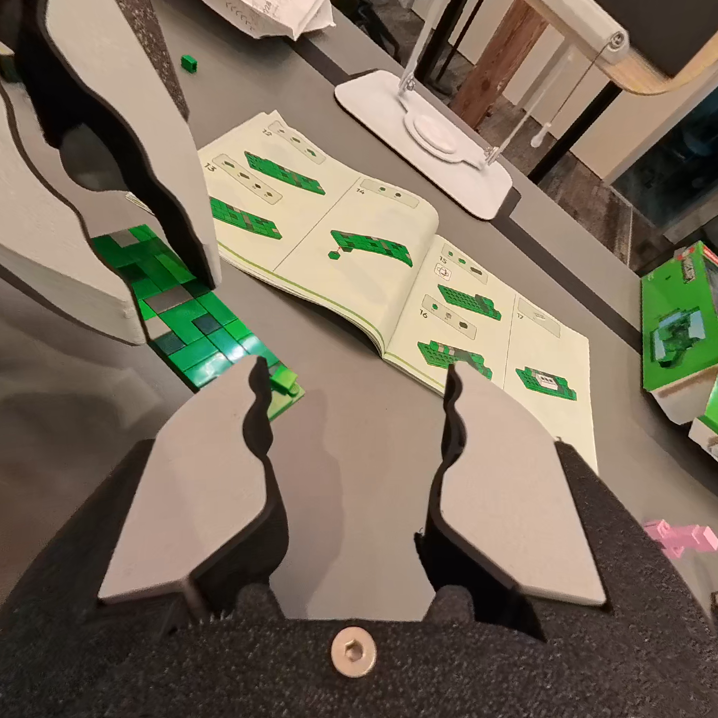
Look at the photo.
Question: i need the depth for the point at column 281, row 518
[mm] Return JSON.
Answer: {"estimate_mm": 78}

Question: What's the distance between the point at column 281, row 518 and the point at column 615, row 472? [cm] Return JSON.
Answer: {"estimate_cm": 34.1}

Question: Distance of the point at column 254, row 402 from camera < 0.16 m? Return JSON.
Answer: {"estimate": true}

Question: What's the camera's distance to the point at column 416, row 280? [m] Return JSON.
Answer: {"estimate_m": 0.330}

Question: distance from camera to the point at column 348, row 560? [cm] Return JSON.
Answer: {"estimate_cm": 18.6}

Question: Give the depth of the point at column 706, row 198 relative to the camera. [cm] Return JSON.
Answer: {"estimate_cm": 305.7}

